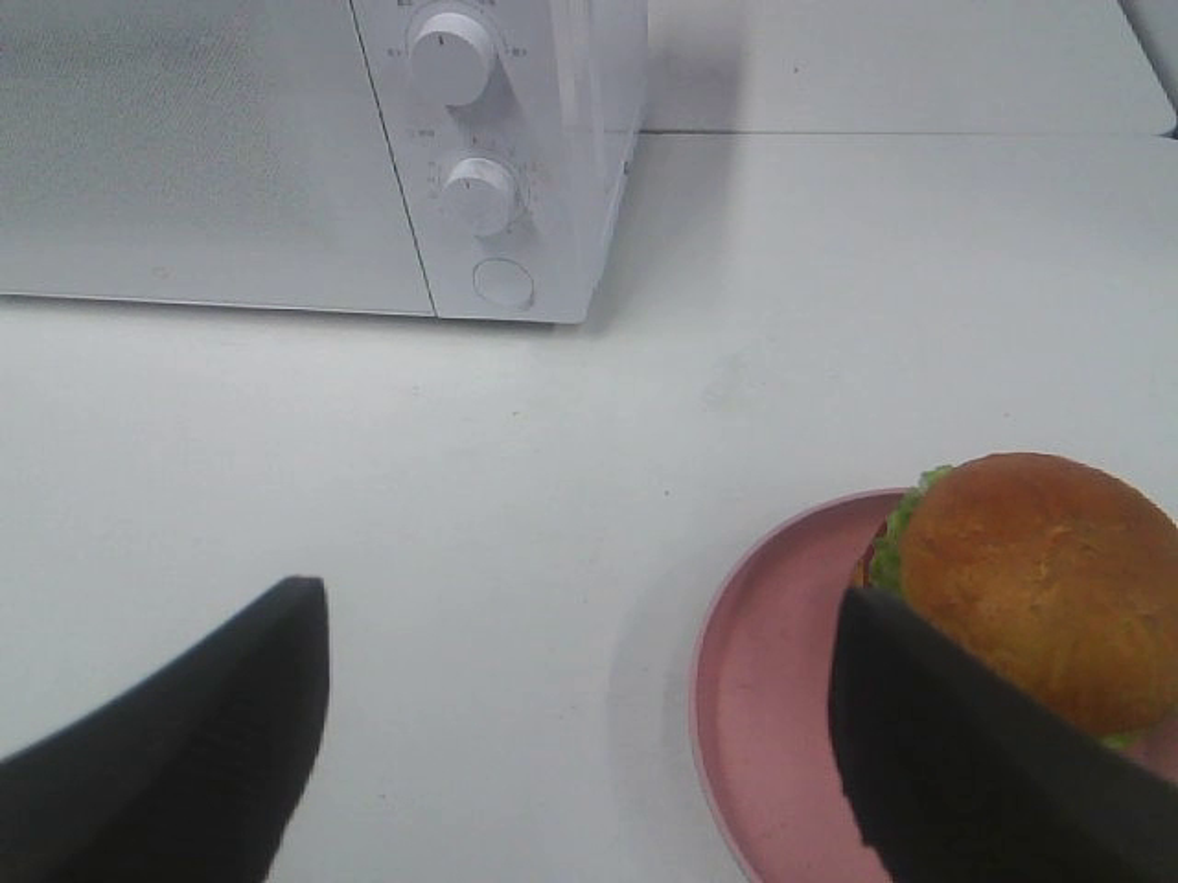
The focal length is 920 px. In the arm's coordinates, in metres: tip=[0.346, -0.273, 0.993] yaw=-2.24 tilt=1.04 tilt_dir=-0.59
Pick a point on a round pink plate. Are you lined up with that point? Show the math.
Round pink plate: pixel (773, 683)
Where the gripper would land if it went straight down: below the image
Offset right in the image ≈ 0.051 m
Offset up in the image ≈ 0.097 m
Image right, in the arm's axes = (cos(yaw), sin(yaw)) = (cos(-2.24), sin(-2.24)) = (-0.620, -0.784)
Image up, in the arm's axes = (-sin(yaw), cos(yaw)) = (0.784, -0.620)
Move = offset right × image right + offset up × image up = 0.051 × (-0.620, -0.784) + 0.097 × (0.784, -0.620) = (0.044, -0.100) m
New position = tip + move = (0.346, -0.273) + (0.044, -0.100) = (0.390, -0.373) m
Length of the move = √(0.044² + (-0.100)²) = 0.109 m
Lined up (within 0.02 m)? 0.109 ≥ 0.02, so no
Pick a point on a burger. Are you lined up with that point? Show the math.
Burger: pixel (1040, 580)
Where the gripper would land if it went straight down: below the image
Offset right in the image ≈ 0.130 m
Offset up in the image ≈ 0.092 m
Image right, in the arm's axes = (cos(yaw), sin(yaw)) = (cos(-2.24), sin(-2.24)) = (-0.620, -0.784)
Image up, in the arm's axes = (-sin(yaw), cos(yaw)) = (0.784, -0.620)
Move = offset right × image right + offset up × image up = 0.130 × (-0.620, -0.784) + 0.092 × (0.784, -0.620) = (-0.008, -0.159) m
New position = tip + move = (0.346, -0.273) + (-0.008, -0.159) = (0.338, -0.432) m
Length of the move = √((-0.008)² + (-0.159)²) = 0.159 m
Lined up (within 0.02 m)? 0.159 ≥ 0.02, so no
